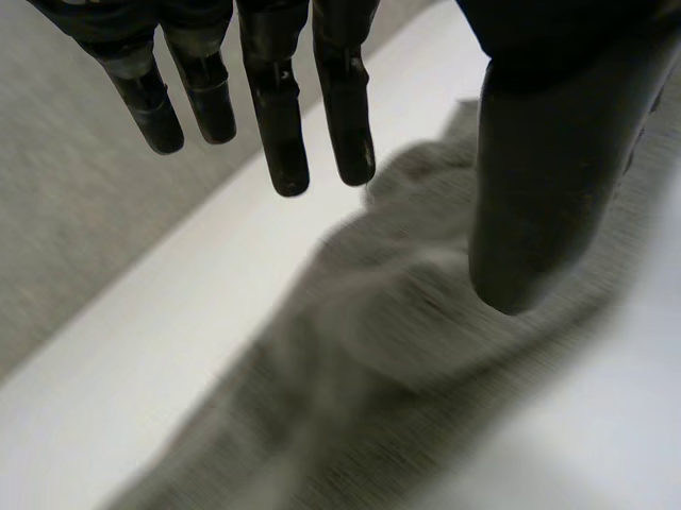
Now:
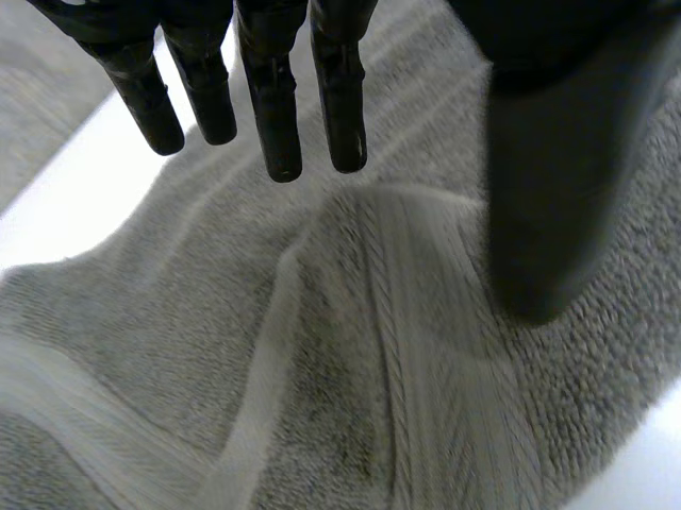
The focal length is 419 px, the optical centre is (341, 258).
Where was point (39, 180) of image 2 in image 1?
[182, 228]
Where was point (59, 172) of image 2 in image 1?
[198, 225]
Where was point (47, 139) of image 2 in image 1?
[195, 194]
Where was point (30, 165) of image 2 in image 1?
[178, 214]
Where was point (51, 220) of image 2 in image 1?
[186, 269]
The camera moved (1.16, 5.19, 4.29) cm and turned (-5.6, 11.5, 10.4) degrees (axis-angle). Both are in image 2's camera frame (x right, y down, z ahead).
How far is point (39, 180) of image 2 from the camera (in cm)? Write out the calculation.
Same point in image 1: (182, 228)
Lens distortion: small
Corrected for the turn = (182, 228) rotated by (5.6, -11.5, -10.4) degrees = (67, 222)
Shift in y = 222 - 180 = 42 px
Pixels from centre = 222 - 258 = -36 px
Depth = (focal length * move down - pixels from centre * move ahead) / shift = (419 * 5.19 - (-36) * 4.29) / 42 = (2174.61 - (-154.44)) / 42 = 2329.05 / 42 = 55.5 cm
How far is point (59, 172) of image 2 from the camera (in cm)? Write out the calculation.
Same point in image 1: (198, 225)
Lens distortion: small
Corrected for the turn = (198, 225) rotated by (5.6, -11.5, -10.4) degrees = (86, 216)
Shift in y = 216 - 172 = 44 px
Pixels from centre = 216 - 258 = -42 px
Depth = (focal length * move down - pixels from centre * move ahead) / shift = (419 * 5.19 - (-42) * 4.29) / 44 = (2174.61 - (-180.18)) / 44 = 2354.79 / 44 = 53.5 cm
